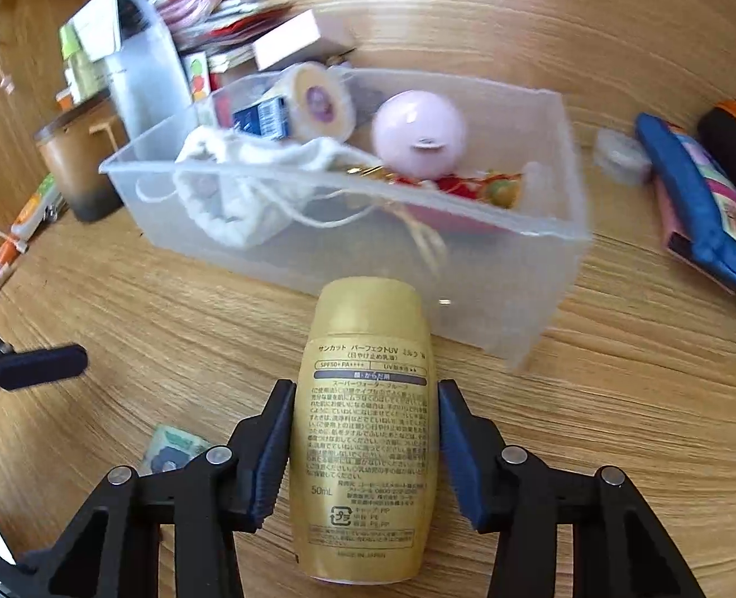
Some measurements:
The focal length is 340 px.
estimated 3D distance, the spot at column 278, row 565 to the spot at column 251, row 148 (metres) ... 0.189
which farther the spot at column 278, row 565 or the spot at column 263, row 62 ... spot at column 263, row 62
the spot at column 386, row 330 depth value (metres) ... 0.105
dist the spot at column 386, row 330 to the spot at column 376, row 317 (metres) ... 0.005
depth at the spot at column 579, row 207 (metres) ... 0.088
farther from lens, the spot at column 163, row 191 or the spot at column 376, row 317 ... spot at column 163, row 191
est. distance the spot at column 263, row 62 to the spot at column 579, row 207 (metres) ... 0.310
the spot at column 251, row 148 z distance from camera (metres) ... 0.161
